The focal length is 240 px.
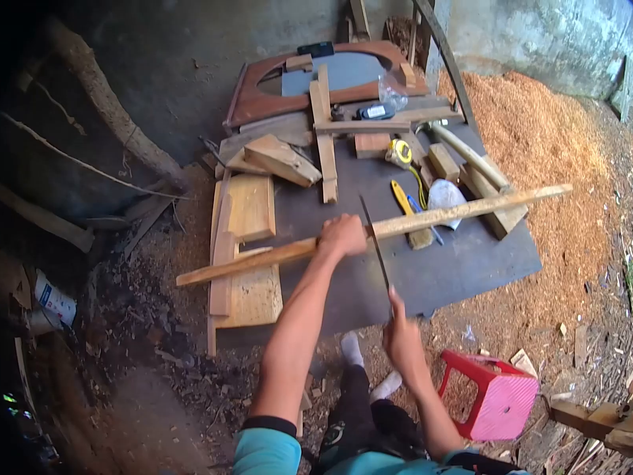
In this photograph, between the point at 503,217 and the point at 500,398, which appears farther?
the point at 500,398

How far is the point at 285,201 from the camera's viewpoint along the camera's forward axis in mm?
595

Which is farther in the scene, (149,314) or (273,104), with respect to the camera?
(149,314)

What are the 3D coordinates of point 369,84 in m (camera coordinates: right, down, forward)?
(0.167, -0.529, 0.706)

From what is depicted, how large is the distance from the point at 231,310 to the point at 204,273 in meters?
0.097

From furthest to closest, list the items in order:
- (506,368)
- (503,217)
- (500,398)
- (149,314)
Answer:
(149,314), (506,368), (500,398), (503,217)

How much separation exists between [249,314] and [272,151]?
0.371m

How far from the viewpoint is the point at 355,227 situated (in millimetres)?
419

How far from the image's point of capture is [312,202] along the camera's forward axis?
0.576 meters

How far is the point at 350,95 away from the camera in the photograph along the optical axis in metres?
0.691

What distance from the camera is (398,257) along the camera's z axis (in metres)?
0.492

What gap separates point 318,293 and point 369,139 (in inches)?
17.40

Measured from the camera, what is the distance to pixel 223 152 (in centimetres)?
72.8

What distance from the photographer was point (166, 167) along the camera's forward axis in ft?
4.005

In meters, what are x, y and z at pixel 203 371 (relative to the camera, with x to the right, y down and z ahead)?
(-0.713, 0.797, 1.204)

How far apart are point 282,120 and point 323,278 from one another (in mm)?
576

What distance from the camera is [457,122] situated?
0.596m

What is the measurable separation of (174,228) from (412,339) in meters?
1.661

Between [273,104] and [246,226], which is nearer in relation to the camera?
[246,226]

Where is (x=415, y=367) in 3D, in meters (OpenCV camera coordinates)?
(0.146, 0.199, 0.311)

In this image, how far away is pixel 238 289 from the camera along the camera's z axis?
489 mm

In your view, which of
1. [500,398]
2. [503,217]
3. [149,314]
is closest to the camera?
[503,217]

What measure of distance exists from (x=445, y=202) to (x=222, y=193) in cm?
53.9
